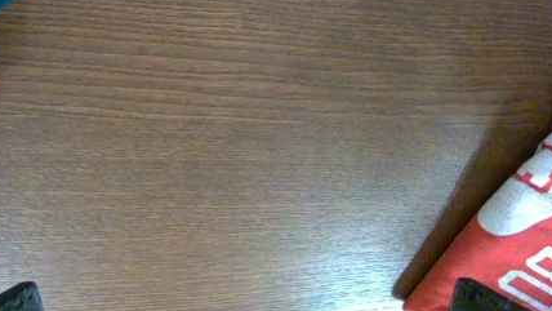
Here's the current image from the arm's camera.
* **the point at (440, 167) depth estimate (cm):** 28.5
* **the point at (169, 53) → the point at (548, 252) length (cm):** 26.3
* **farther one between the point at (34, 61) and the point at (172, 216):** point at (172, 216)
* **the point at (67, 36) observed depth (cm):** 21.5
